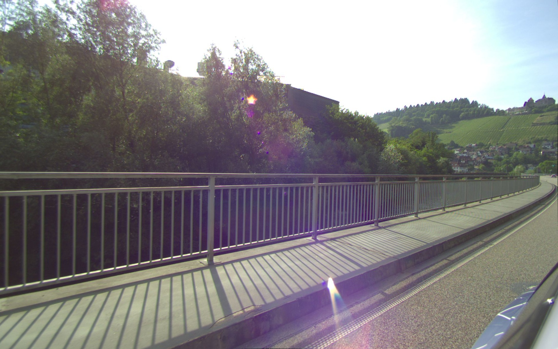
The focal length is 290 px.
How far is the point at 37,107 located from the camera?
20382 millimetres

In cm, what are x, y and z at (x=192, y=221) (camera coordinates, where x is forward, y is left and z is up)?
(2350, 671, -391)

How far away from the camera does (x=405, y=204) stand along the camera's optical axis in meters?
7.86

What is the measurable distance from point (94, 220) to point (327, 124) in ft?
121

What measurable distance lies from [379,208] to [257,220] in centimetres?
2061

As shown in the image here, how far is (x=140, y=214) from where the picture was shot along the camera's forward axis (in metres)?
20.7

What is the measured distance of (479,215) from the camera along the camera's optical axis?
29.1 feet

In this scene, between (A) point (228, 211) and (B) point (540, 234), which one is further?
(A) point (228, 211)

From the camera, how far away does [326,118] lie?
45.6 meters

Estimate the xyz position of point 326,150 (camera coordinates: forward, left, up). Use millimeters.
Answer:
(38891, -6922, 2677)

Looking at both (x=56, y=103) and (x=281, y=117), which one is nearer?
(x=56, y=103)

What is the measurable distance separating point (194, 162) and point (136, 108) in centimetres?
563

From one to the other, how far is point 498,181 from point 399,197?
1131 cm

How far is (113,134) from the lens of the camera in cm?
1944

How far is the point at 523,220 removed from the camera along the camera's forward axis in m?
9.45

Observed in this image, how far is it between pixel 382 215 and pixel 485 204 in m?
7.69

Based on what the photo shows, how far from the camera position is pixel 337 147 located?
38777 millimetres

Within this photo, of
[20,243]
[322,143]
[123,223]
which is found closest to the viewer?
[20,243]

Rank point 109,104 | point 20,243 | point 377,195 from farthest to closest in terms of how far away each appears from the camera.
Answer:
point 20,243 > point 109,104 > point 377,195

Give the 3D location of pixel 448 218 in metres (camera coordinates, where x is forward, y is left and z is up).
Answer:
(8.11, -4.87, -1.28)

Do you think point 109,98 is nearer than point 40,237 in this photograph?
Yes

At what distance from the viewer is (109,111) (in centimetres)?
1874

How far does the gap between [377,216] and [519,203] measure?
33.2 ft
